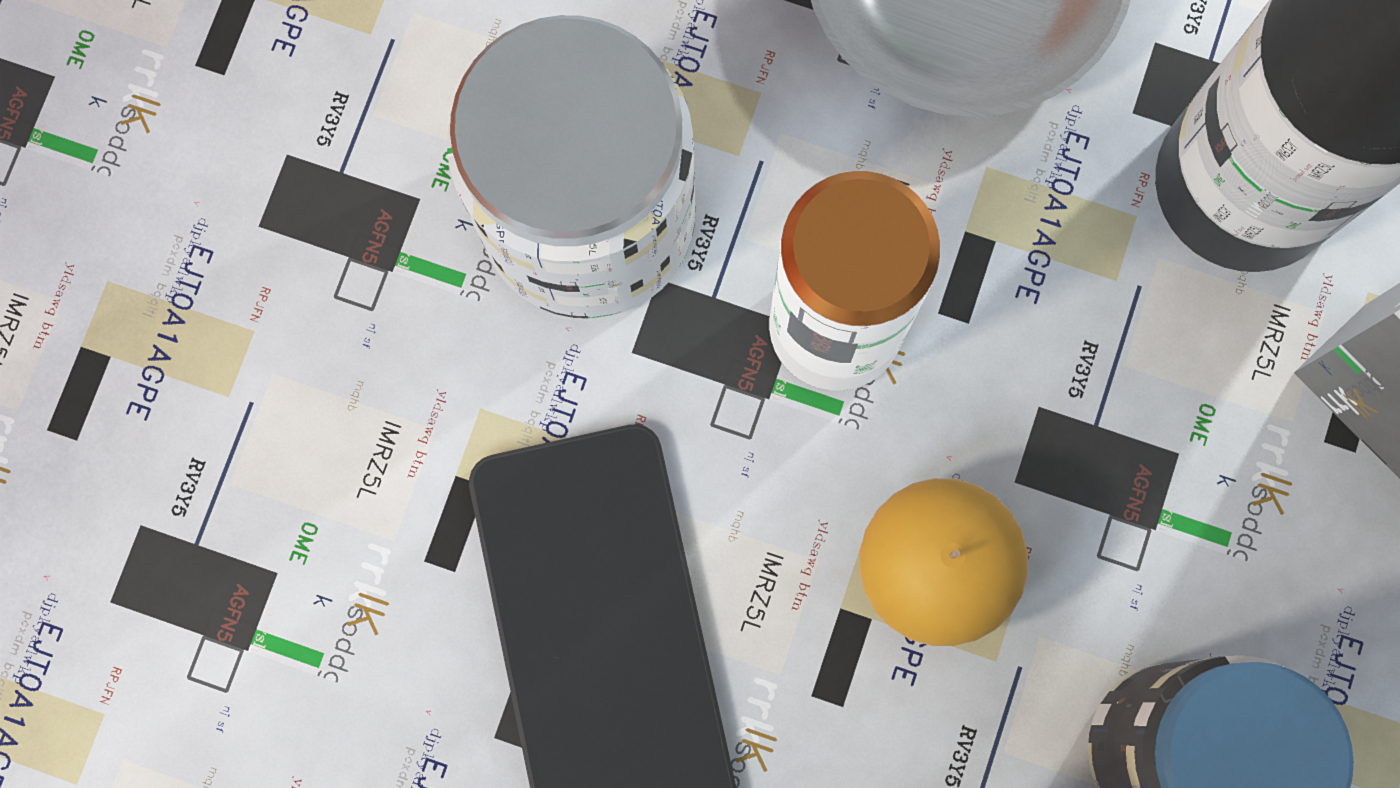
[request] I need to know: is the jar at (575, 165) over 100 centimeters from the camera? Write 1 for yes and 0 for no.
[reply] 0
[request] Need depth of the surface at (1055, 586) from the camera. I need it in cm.
[reply] About 74.0 centimeters
[request] How much distance separates the camera from the surface at (1217, 138), in cm?
[reply] About 67.8 centimeters
